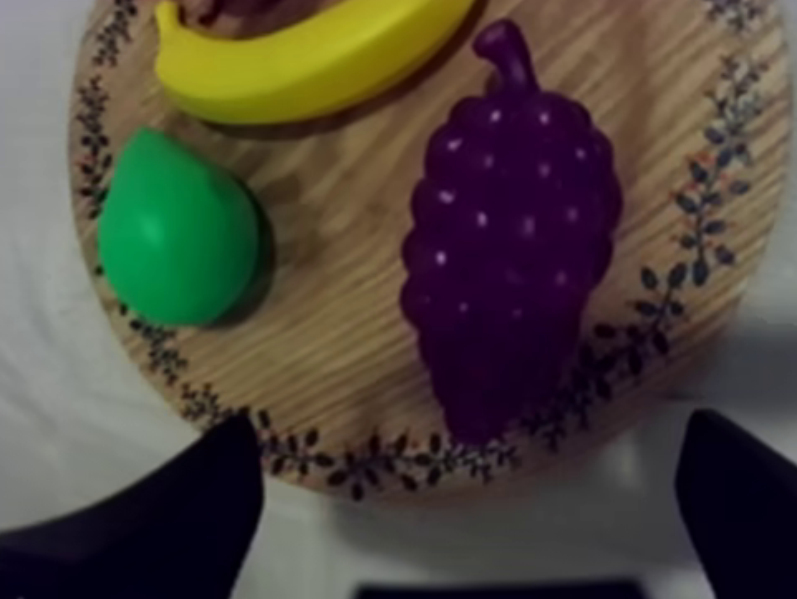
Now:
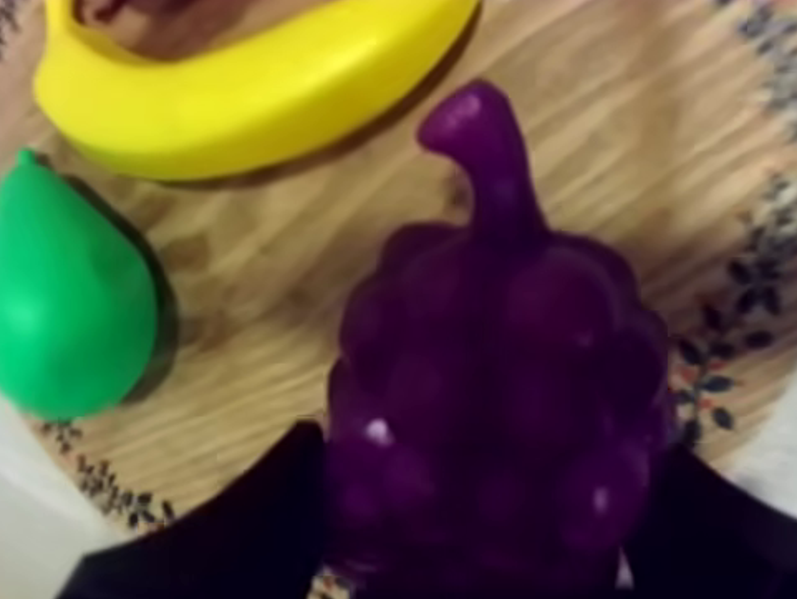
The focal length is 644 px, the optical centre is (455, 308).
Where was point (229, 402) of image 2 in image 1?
[320, 309]
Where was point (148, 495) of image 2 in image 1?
[246, 407]
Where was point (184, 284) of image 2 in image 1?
[280, 215]
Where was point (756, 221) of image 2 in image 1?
[719, 95]
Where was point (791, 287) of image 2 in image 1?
[757, 142]
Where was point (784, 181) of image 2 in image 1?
[735, 63]
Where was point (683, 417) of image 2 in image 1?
[690, 258]
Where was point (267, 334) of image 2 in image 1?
[351, 243]
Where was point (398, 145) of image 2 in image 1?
[442, 83]
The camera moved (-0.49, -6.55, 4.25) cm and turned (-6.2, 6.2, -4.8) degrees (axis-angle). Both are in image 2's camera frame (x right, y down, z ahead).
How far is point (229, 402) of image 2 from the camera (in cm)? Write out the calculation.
In image 1: (320, 309)
Lens distortion: too large to triangulate
Estimated depth ≈ 20.9 cm
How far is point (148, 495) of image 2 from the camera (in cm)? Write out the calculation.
In image 1: (246, 407)
Lens distortion: too large to triangulate
Estimated depth ≈ 21.7 cm
